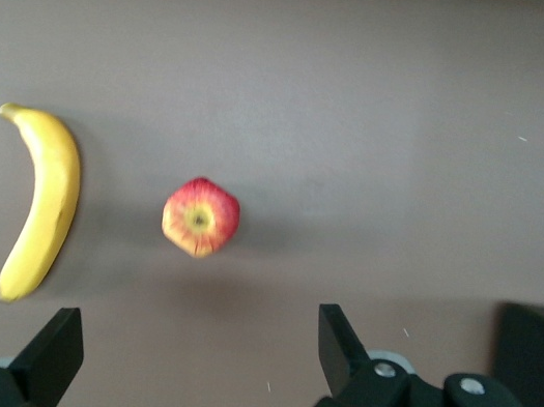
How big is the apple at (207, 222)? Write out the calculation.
Actual span ≈ 6.3 cm
Endpoints: (171, 195), (229, 238)
Apparent span = √((229 − 171)² + (238 − 195)²) = 72 px
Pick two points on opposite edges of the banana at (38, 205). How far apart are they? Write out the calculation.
Actual span ≈ 16.8 cm
Endpoints: (38, 110), (38, 284)
Apparent span = 284 − 110 = 174 px
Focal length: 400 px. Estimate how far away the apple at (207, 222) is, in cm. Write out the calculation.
Distance = focal length × actual span ÷ apparent span = 400 × 6.3 ÷ 72 = 35.0 cm
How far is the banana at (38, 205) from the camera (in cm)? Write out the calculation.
Distance = focal length × actual span ÷ apparent span = 400 × 16.8 ÷ 174 = 38.6 cm
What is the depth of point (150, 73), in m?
0.401
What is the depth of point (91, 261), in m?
0.401
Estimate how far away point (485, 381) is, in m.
0.095
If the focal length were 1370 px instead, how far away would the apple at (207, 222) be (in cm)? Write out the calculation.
Distance = focal length × actual span ÷ apparent span = 1370 × 6.3 ÷ 72 = 119.9 cm
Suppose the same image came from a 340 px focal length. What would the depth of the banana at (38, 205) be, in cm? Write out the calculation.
Distance = focal length × actual span ÷ apparent span = 340 × 16.8 ÷ 174 = 32.8 cm
